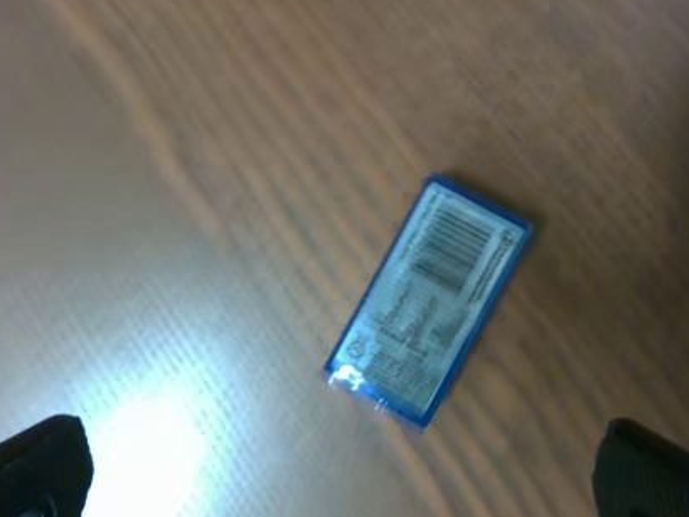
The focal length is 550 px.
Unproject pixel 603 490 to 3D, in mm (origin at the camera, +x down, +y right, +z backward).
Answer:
(40, 44, -93)

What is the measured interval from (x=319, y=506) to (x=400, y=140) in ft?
0.463

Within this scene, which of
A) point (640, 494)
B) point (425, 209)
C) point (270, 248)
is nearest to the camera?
point (640, 494)

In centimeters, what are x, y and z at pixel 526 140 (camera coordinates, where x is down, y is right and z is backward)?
(-4.4, 6.8, -20.5)

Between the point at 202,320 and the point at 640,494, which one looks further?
the point at 202,320

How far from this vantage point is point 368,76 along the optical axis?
0.693 feet

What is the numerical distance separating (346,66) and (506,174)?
74 millimetres

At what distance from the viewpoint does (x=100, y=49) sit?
0.724 feet

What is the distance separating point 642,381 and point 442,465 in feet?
0.257

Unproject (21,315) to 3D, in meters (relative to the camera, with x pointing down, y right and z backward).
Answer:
(0.023, -0.130, -0.217)

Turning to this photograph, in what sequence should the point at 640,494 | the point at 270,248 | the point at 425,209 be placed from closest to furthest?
the point at 640,494 < the point at 425,209 < the point at 270,248

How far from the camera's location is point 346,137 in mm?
211

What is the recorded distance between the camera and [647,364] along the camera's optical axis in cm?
19.7

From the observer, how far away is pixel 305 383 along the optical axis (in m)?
0.207

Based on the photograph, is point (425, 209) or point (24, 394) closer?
point (425, 209)

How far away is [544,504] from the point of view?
0.651 ft

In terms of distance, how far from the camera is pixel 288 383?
20.8cm

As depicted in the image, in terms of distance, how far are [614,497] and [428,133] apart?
14.7cm

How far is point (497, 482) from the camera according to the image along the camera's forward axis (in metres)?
0.200

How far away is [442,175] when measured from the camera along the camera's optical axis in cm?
20.7

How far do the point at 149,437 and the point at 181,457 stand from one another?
0.015 m

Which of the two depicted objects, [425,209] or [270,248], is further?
[270,248]

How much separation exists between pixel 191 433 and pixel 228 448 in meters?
0.016
